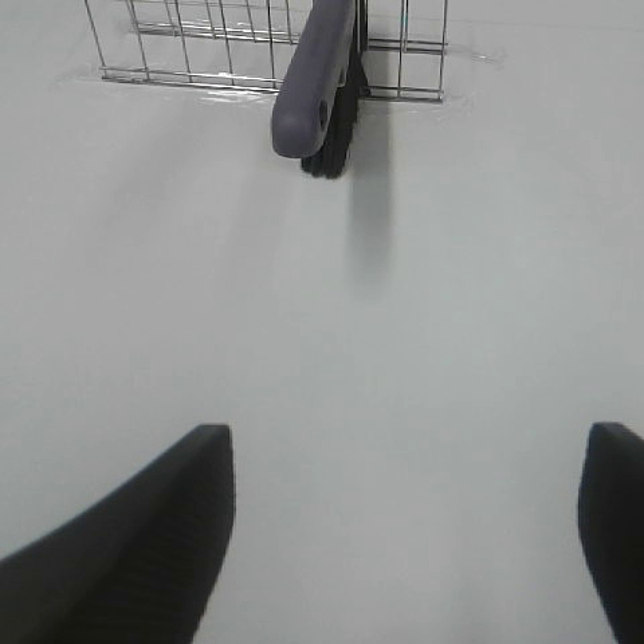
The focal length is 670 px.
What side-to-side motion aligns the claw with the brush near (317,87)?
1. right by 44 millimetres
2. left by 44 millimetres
2
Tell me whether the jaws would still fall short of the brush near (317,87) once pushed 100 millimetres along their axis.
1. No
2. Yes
2
